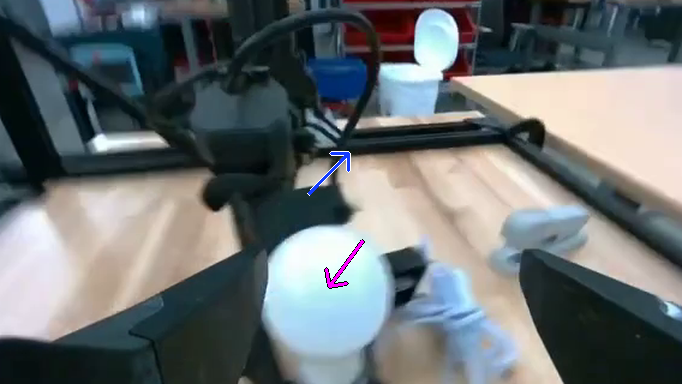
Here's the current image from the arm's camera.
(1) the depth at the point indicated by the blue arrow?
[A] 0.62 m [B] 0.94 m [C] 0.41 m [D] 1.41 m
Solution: A
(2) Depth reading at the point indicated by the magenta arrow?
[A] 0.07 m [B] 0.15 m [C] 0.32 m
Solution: B
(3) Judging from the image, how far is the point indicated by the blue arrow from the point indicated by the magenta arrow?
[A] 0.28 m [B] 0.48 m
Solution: B
